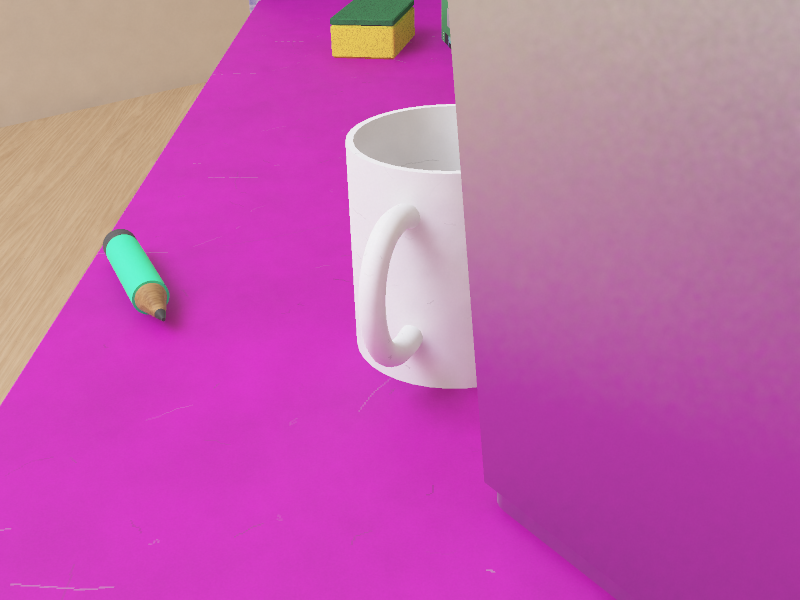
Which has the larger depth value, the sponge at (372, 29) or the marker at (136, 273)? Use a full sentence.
Checking the sponge at (372, 29) against the marker at (136, 273), the farther from the camera turns out to be the sponge.
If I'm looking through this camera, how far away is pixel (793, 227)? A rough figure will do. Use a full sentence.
The distance between the camera and pixel (793, 227) comes out to 194 millimeters.
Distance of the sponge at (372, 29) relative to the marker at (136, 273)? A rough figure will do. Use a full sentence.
The marker at (136, 273) and the sponge at (372, 29) are 462 millimeters apart.
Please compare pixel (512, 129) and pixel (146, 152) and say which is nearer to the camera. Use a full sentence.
Of pixel (512, 129) and pixel (146, 152), the lower depth value goes to pixel (512, 129).
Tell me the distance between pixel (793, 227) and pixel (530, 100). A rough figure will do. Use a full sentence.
Measured in 3D, the distance from pixel (793, 227) to pixel (530, 100) is 75 millimeters.
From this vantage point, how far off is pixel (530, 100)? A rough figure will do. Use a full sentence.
In this image, the depth of pixel (530, 100) is roughly 243 millimeters.
